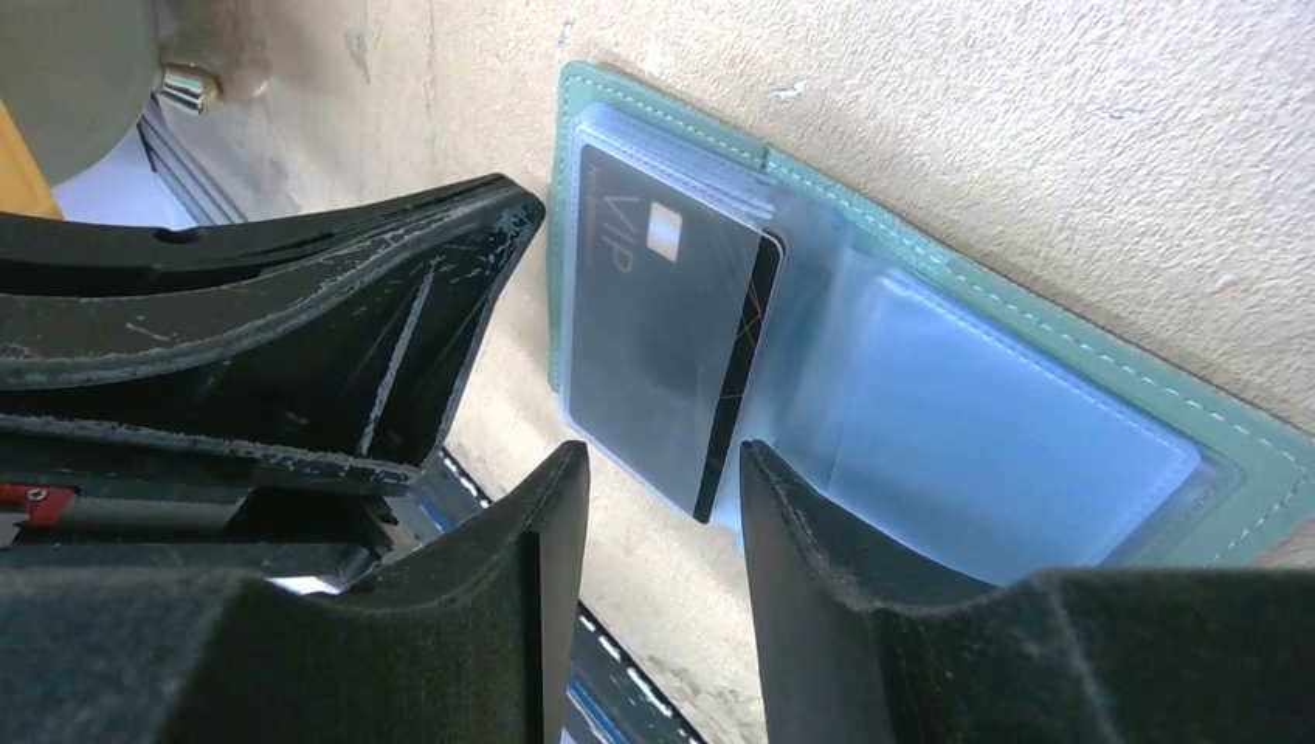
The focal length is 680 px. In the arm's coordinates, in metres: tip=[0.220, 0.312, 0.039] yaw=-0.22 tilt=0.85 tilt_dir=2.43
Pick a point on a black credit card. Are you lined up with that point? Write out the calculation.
Black credit card: at (678, 267)
Spot straight below the gripper: (703, 427)
Error right in the picture ≈ -0.008 m
Error up in the picture ≈ 0.038 m
Picture right, in the arm's axes = (cos(yaw), sin(yaw)) = (cos(-0.22), sin(-0.22)) = (0.976, -0.218)
Picture up, in the arm's axes = (-sin(yaw), cos(yaw)) = (0.218, 0.976)
Move = error right × picture right + error up × picture up = -0.008 × (0.976, -0.218) + 0.038 × (0.218, 0.976) = (0.000, 0.039) m
New position = tip + move = (0.220, 0.312) + (0.000, 0.039) = (0.220, 0.351) m
Length of the move = √(0.000² + 0.039²) = 0.039 m
Lined up (within 0.02 m)? 0.039 ≥ 0.02, so no
